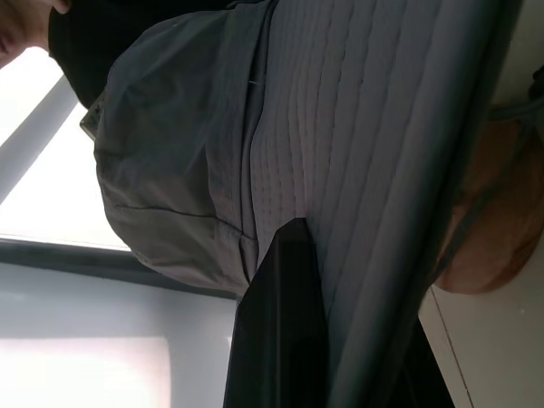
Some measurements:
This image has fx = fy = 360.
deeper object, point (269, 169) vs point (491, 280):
point (491, 280)
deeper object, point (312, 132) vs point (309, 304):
point (312, 132)
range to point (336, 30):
78 mm
